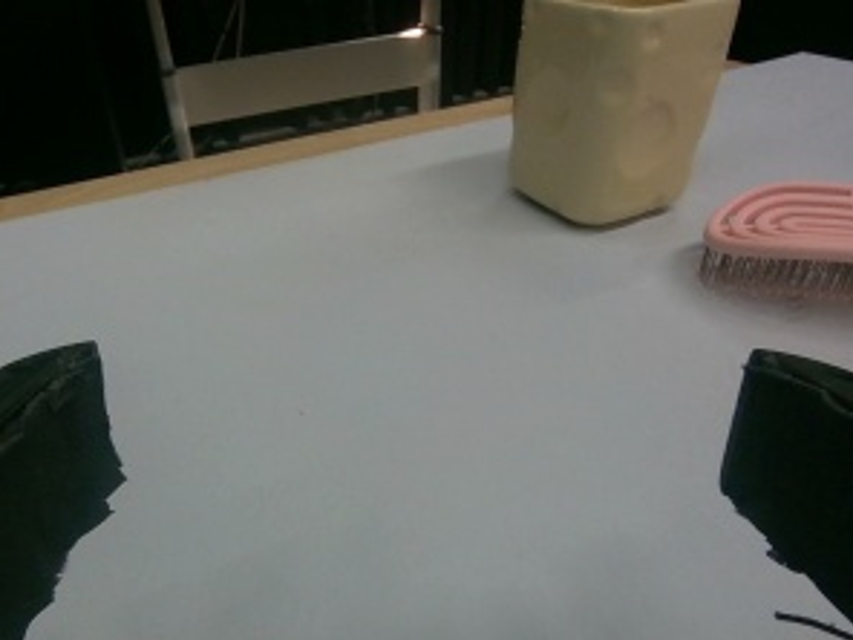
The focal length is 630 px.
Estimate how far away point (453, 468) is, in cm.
21.7
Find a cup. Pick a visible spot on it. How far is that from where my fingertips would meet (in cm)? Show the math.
Where the fingertips would meet: pixel (410, 388), depth ≈ 11.4 cm
Cup: pixel (623, 59), depth ≈ 28.6 cm
Forward = object depth - fingertip depth = 28.6 - 11.4 = 17.2 cm
Right of the fingertips ≈ 11.3 cm
Down from the fingertips ≈ -14.0 cm
Distance = √(forward² + right² + down²) = √(17.2² + 11.3² + (-14.0)²) = 24.9 cm
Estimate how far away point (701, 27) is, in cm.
29.2
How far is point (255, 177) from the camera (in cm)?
42.7
